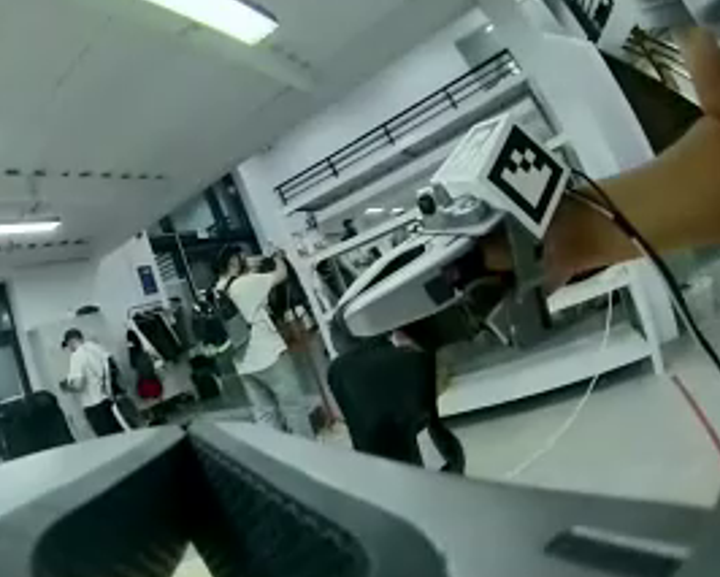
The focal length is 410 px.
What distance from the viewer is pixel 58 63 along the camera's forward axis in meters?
1.76

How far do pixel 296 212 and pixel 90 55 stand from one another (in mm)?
1911

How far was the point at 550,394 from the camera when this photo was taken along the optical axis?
251.5 centimetres

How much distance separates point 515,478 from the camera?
188.7 centimetres

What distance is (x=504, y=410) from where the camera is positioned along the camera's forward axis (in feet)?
8.39

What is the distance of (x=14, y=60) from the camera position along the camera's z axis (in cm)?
150.2

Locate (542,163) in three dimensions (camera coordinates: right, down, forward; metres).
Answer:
(0.129, -0.080, 0.286)

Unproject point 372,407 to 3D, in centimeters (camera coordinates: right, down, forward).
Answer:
(5.3, 40.9, 147.3)

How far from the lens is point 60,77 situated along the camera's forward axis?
1.88 metres

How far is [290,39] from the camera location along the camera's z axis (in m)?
3.02

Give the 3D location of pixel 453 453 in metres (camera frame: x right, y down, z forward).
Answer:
(0.357, 0.592, 1.557)

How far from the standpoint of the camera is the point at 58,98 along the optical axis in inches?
80.96

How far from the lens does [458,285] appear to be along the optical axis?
282mm
